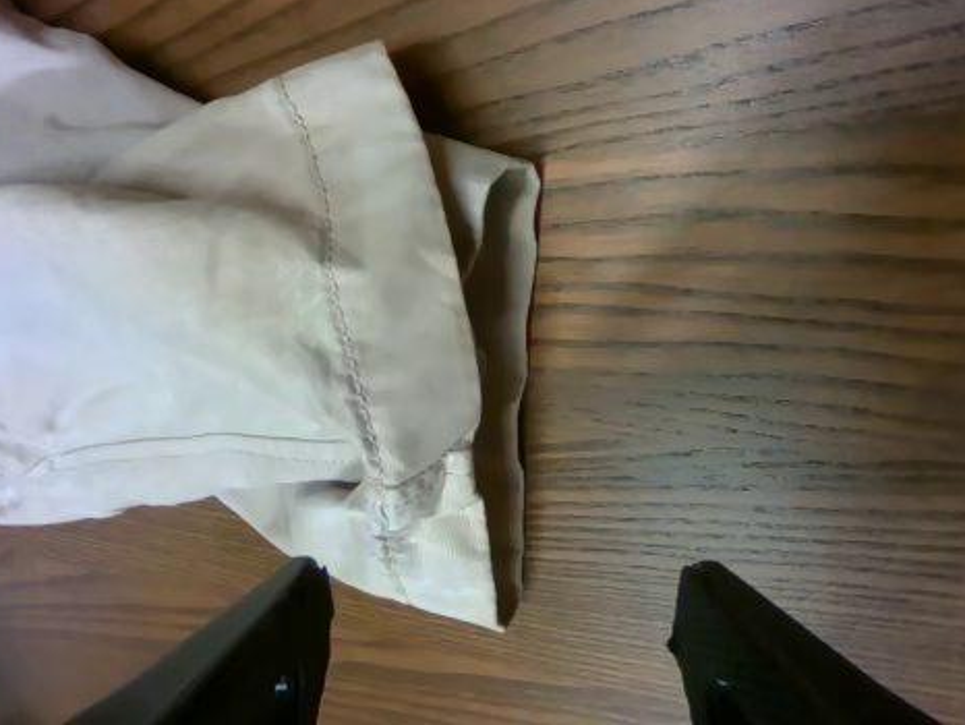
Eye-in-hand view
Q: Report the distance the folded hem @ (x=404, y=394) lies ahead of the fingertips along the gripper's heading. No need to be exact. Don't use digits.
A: Sixty-four millimetres
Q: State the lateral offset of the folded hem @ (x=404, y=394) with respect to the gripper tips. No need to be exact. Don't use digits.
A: Twenty-two millimetres left
